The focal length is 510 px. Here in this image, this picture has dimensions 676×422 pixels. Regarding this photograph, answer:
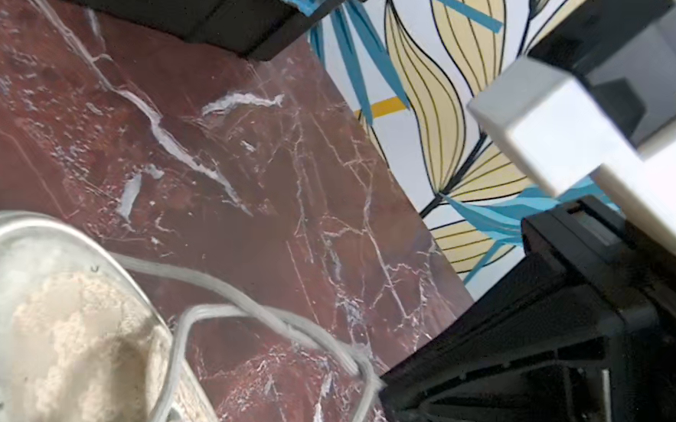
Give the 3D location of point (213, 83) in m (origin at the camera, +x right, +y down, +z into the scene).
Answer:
(-0.093, -0.088, 0.378)

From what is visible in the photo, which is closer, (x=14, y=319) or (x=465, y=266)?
(x=14, y=319)

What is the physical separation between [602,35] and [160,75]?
0.24 m

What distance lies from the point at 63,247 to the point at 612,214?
0.20 m

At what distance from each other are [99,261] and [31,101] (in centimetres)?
11.7

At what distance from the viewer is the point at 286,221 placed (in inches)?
14.89

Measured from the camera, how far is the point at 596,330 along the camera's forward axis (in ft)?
0.62

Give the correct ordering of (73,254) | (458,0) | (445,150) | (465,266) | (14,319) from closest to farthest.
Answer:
(14,319) < (73,254) < (458,0) < (445,150) < (465,266)

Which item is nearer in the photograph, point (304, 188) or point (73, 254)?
point (73, 254)

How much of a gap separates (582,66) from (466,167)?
499 mm

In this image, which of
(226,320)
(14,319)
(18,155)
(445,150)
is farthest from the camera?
(445,150)

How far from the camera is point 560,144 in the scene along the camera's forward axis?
168mm

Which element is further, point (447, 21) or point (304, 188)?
point (447, 21)

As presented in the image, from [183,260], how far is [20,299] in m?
0.14

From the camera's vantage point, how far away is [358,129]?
580 mm

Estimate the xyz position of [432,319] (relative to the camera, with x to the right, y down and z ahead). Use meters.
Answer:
(0.079, 0.096, 0.517)

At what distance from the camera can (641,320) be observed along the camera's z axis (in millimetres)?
188

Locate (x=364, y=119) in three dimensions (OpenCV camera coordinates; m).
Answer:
(0.023, -0.101, 0.664)

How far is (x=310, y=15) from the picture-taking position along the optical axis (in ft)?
1.27

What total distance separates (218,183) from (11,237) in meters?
0.20

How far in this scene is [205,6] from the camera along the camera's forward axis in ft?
1.12

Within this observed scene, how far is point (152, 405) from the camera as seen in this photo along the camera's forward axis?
0.515ft

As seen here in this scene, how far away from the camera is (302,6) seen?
37.3 cm
